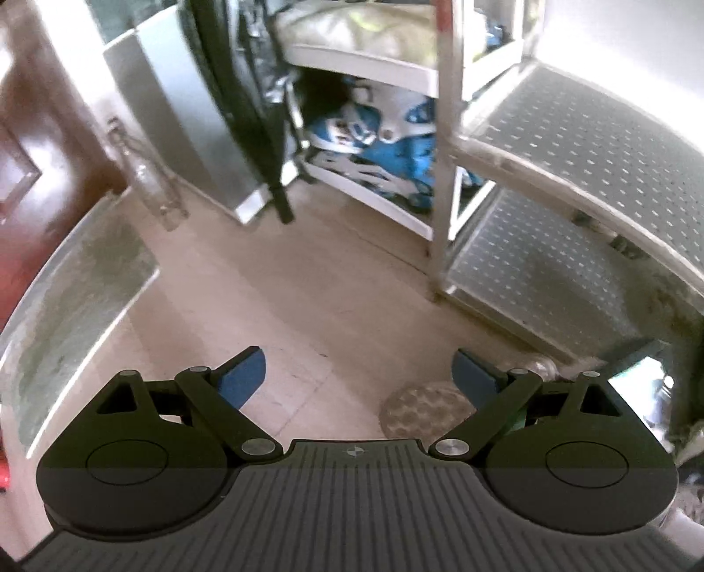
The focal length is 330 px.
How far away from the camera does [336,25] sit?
32.2cm

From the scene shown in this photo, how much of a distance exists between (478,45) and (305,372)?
0.526 meters

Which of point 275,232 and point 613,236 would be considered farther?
point 275,232

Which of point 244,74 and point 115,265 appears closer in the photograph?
point 244,74

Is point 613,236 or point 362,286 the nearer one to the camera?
point 613,236

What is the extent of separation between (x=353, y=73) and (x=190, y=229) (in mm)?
553

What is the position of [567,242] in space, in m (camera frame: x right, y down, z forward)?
(0.378, -0.070, 0.501)

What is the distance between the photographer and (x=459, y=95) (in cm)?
22.6

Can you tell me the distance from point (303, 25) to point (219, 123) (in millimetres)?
225

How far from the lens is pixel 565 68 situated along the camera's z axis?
348 mm

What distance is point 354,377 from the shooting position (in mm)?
490

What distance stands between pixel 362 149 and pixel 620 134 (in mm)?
398

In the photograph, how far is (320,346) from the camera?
52.5 cm

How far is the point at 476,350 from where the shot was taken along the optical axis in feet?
1.591

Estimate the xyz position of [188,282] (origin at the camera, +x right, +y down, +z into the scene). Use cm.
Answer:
(-36.5, 0.4, 62.7)

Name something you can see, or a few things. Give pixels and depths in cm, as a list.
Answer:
- metal shoe rack (572, 247): 49.5 cm
- upturned shoe sole (423, 409): 45.2 cm

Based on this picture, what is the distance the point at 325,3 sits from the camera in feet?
1.169

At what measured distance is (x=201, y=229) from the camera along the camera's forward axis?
70.2 centimetres
